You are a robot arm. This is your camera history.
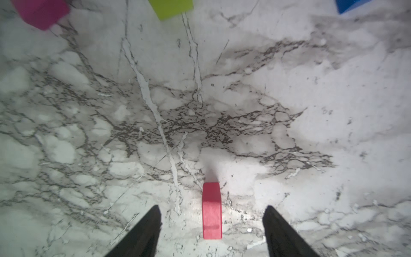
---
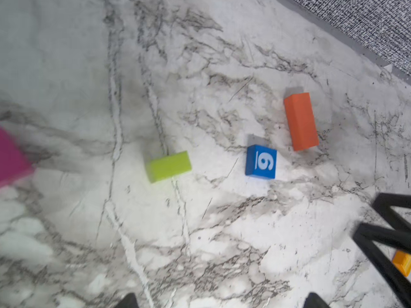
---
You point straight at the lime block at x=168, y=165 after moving 4 centimeters left and 3 centimeters up.
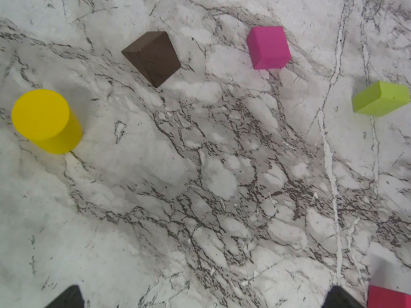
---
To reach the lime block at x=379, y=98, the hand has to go right.
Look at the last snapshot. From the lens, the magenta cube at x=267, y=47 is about 21 centimeters away.
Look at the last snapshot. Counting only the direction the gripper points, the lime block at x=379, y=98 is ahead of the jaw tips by 14 centimeters.
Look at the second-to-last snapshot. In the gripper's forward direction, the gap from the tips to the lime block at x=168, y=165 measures 9 centimeters.
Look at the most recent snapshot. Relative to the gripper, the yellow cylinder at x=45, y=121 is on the left.
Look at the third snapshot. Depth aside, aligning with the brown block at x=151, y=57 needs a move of 4 centimeters left and 7 centimeters up.
